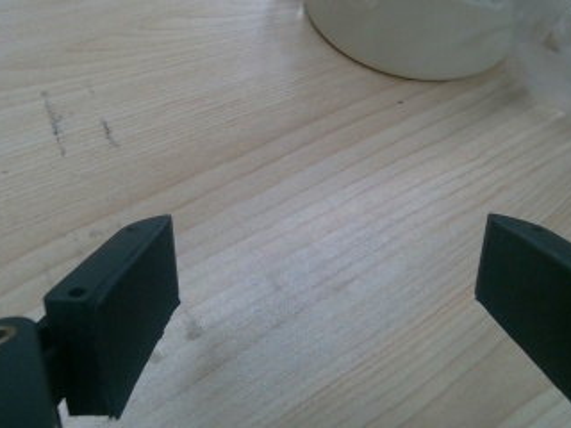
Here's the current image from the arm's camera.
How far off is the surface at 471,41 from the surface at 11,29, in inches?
9.4 in
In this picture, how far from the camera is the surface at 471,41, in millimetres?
181 mm
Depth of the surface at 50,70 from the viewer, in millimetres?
197 mm
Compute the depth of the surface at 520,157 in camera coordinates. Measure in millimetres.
189 mm
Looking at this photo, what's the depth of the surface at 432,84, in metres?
0.208 m
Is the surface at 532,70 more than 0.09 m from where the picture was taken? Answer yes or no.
yes
